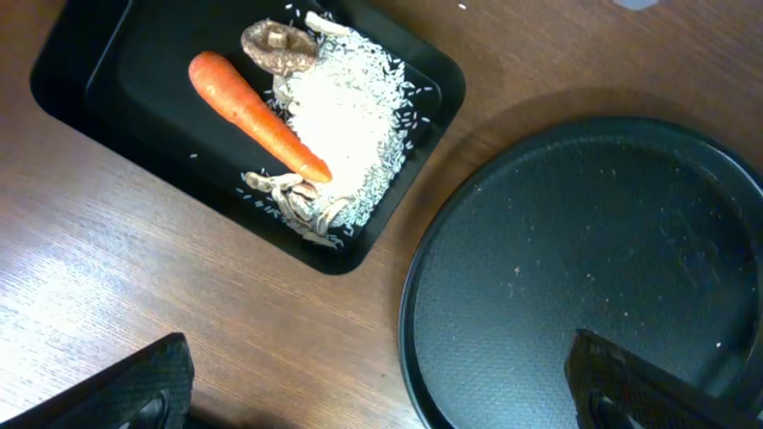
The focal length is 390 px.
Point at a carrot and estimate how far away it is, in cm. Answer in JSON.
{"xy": [221, 85], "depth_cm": 28.3}
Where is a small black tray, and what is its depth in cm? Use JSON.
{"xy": [112, 87], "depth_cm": 30.7}
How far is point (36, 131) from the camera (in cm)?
31.0
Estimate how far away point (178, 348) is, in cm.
8.9
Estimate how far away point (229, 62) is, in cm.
30.9
